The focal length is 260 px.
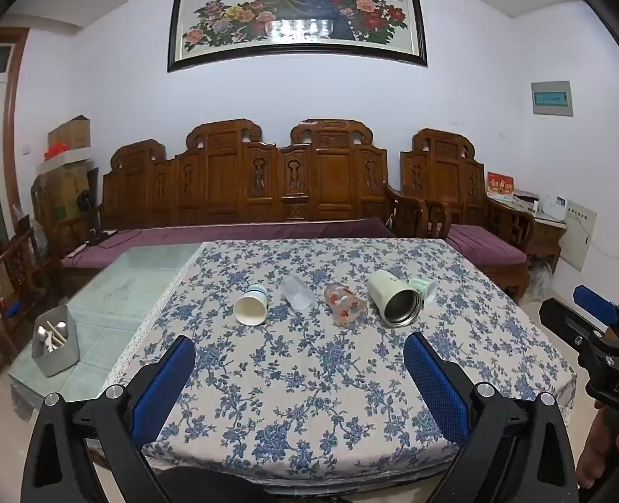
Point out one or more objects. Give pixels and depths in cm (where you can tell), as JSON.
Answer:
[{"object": "blue floral tablecloth", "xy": [321, 377], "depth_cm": 39.7}, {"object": "white steel-lined tumbler", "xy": [393, 298]}, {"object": "clear plastic cup", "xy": [298, 294]}, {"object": "white paper cup", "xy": [252, 306], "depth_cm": 51.3}, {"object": "grey utensil holder", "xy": [55, 346]}, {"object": "small green-and-white cup", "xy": [423, 290]}]

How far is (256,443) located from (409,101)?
75.25 inches

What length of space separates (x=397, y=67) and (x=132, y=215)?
2169 millimetres

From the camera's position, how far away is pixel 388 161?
160.8cm

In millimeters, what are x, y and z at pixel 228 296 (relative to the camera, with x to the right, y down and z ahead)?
(-204, 113, 620)

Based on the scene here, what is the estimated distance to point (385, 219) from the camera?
61.67 inches

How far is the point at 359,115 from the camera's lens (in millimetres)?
1505

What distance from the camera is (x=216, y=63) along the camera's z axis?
4.376ft

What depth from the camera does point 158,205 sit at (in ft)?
5.192

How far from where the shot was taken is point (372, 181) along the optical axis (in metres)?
1.583

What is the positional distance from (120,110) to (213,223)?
1271 millimetres

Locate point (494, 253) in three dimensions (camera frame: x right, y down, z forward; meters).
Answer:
(0.977, -0.001, 1.103)

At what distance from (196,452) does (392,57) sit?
2.066m

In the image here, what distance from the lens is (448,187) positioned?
1.589 m

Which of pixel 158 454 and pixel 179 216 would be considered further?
pixel 179 216

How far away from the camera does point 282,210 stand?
1600mm
